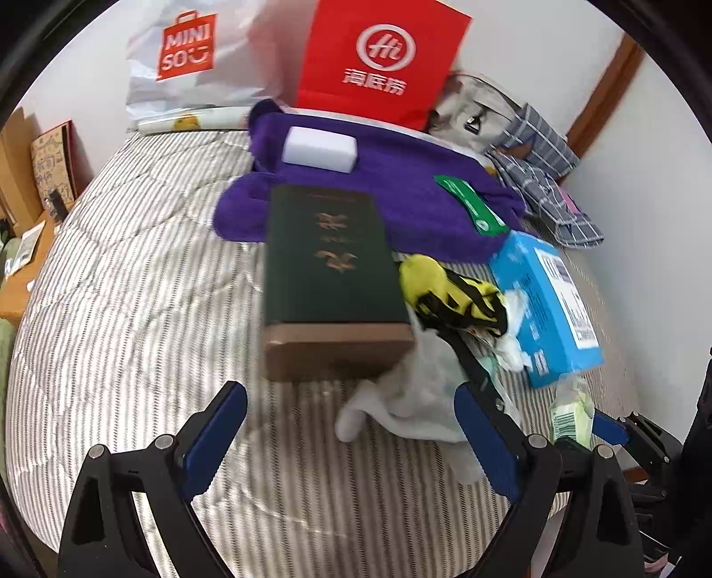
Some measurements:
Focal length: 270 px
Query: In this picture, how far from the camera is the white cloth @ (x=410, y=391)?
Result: 14.8 cm
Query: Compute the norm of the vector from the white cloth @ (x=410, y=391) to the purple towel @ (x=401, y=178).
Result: 27.8 cm
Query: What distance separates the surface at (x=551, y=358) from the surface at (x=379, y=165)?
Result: 30.3 cm
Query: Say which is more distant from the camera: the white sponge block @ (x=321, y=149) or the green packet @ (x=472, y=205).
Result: the green packet
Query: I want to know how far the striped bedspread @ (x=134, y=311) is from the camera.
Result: 15.9 cm
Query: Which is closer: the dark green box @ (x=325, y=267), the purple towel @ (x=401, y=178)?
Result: the dark green box
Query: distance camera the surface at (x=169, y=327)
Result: 16.4 cm
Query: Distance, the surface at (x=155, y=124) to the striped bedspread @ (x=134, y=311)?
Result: 31.1 cm
